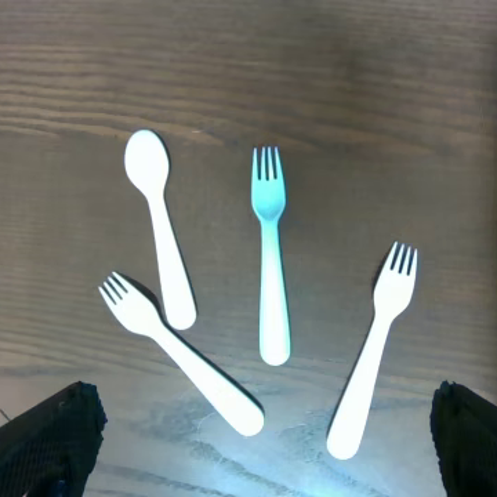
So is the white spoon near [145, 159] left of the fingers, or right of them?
left
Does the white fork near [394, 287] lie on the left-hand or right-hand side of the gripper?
right
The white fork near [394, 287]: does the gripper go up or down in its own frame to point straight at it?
down
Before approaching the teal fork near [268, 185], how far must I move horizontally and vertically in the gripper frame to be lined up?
0.5 cm to the right, then 3.4 cm down
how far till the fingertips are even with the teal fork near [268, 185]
25.6 cm
